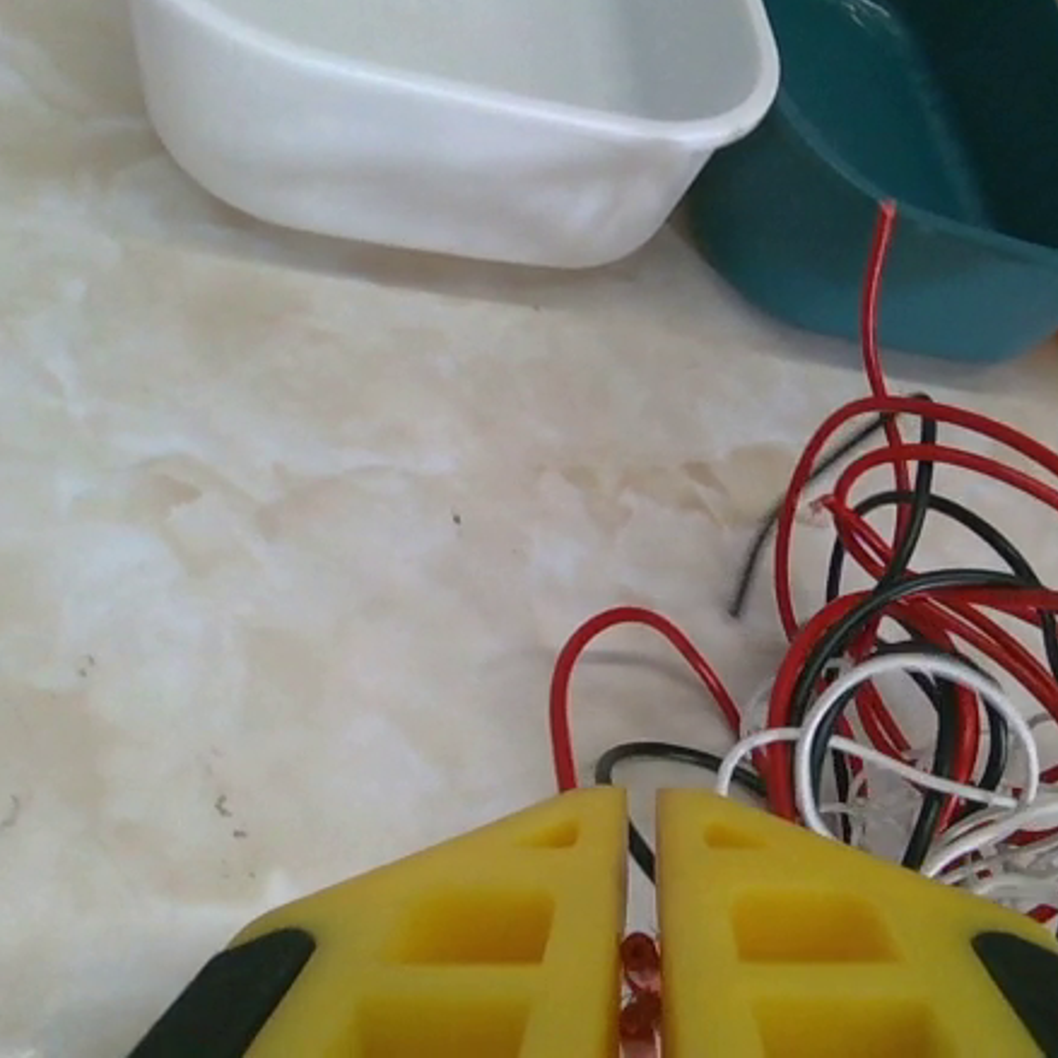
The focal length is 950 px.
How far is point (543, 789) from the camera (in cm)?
20.1
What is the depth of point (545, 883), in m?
0.07
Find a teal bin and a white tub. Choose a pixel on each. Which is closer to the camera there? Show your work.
Teal bin: at (943, 87), depth ≈ 41.1 cm
White tub: at (396, 124), depth ≈ 20.1 cm
Compare the depths: 20.1 < 41.1
Closer to the camera: white tub
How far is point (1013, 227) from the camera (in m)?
0.37
